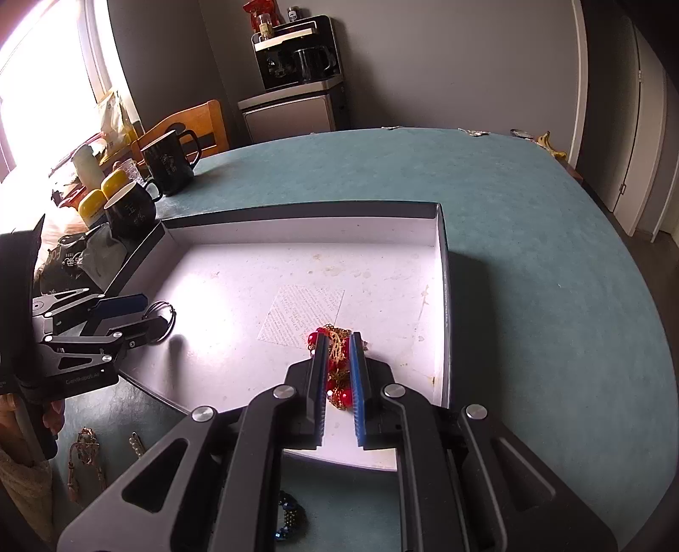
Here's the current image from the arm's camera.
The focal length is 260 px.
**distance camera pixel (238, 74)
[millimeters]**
1051 millimeters

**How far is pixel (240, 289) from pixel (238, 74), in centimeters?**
149.8 centimeters

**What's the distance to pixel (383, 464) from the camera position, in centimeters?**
10.6 centimeters

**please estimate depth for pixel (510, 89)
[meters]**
0.804 meters

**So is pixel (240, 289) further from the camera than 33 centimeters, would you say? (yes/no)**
no

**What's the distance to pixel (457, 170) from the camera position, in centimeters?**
28.6 centimeters

